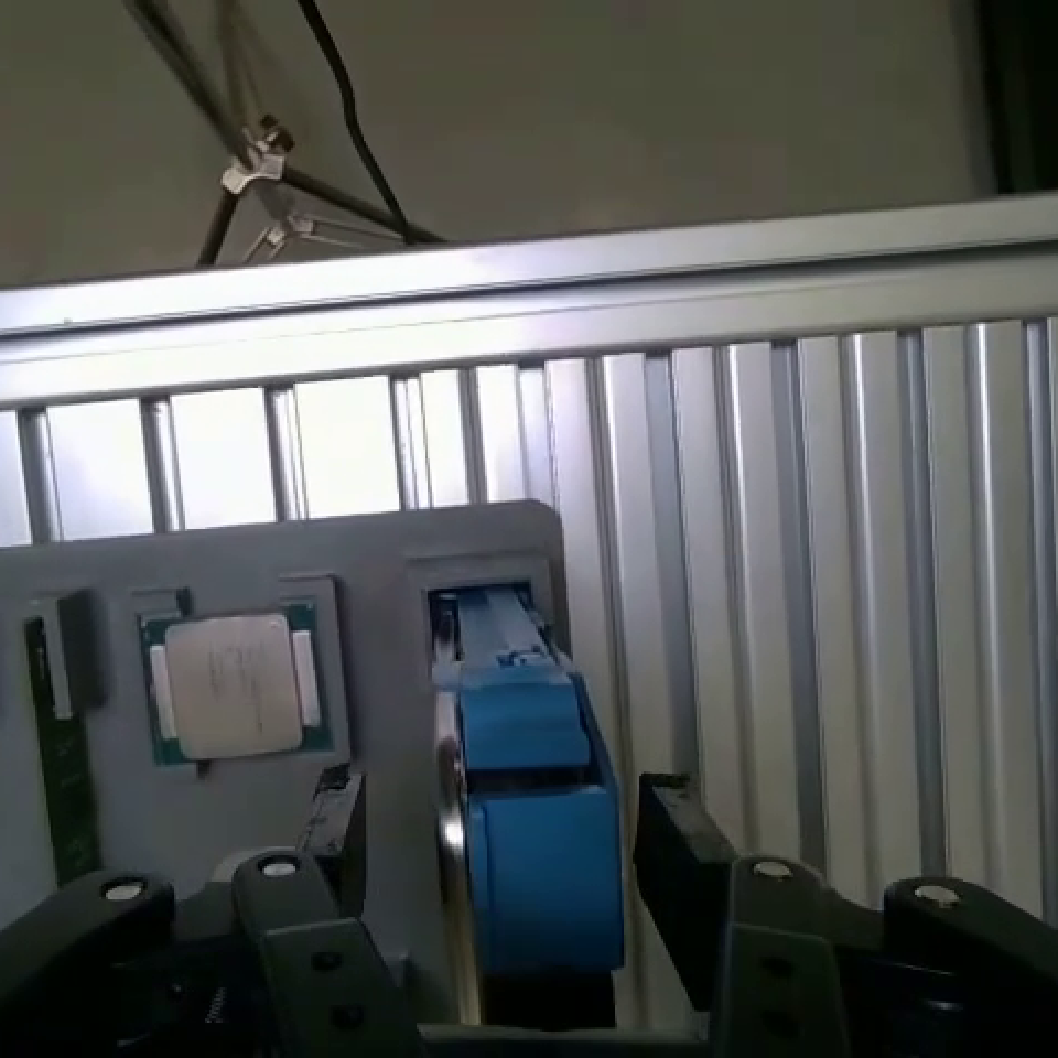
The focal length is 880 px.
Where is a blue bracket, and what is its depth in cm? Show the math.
Location: (545, 810)
Opposite edges: (469, 790), (609, 769)
Size in the image = sqrt((609 - 469)**2 + (790 - 769)**2) = 142 px
Real size ~ 2.1 cm
Depth = focal length * real size / size in the image = 880 * 2.1 / 142 = 13.0 cm
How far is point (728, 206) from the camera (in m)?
1.029
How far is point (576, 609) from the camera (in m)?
0.277
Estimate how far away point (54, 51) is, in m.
1.054
